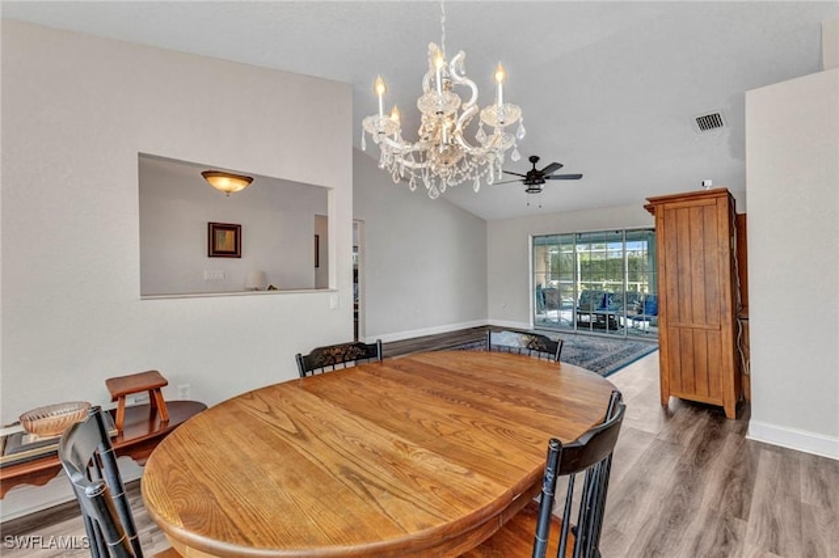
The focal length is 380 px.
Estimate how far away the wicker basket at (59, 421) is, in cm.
166.3
